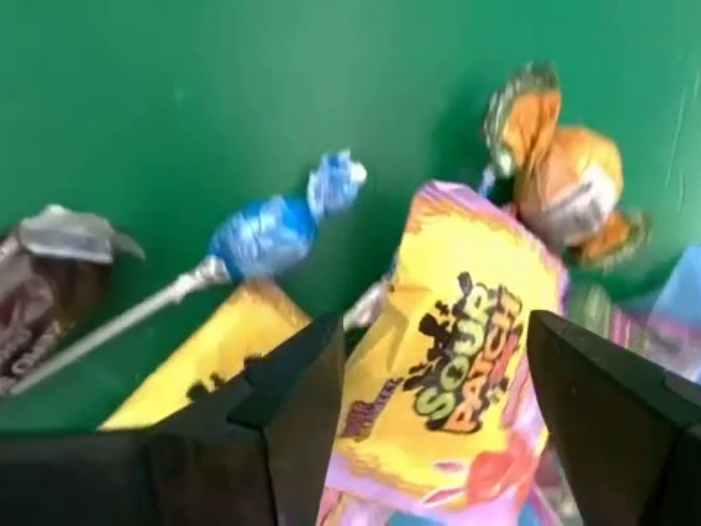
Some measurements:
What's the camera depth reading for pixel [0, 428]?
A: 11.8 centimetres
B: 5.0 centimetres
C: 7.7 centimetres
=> A: 11.8 centimetres
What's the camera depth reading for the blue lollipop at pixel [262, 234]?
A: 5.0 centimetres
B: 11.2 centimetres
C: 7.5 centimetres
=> B: 11.2 centimetres
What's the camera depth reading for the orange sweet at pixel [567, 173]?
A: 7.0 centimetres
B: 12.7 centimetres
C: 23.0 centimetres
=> B: 12.7 centimetres
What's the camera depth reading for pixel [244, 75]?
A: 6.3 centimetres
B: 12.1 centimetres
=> B: 12.1 centimetres
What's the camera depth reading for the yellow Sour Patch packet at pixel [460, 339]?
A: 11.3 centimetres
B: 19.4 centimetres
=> A: 11.3 centimetres
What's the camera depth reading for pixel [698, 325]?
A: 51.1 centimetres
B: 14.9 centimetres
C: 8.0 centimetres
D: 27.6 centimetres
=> B: 14.9 centimetres
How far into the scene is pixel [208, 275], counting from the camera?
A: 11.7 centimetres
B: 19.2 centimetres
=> A: 11.7 centimetres
